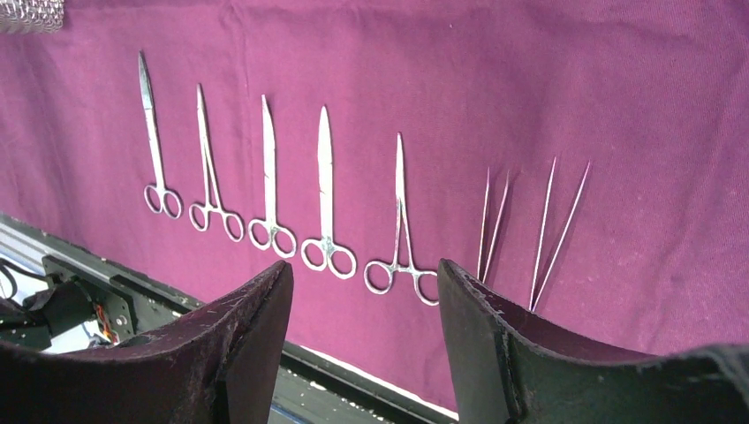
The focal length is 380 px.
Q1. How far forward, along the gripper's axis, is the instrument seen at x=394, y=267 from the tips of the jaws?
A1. 7.5 cm

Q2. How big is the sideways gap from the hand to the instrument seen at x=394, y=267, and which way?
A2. right 1.9 cm

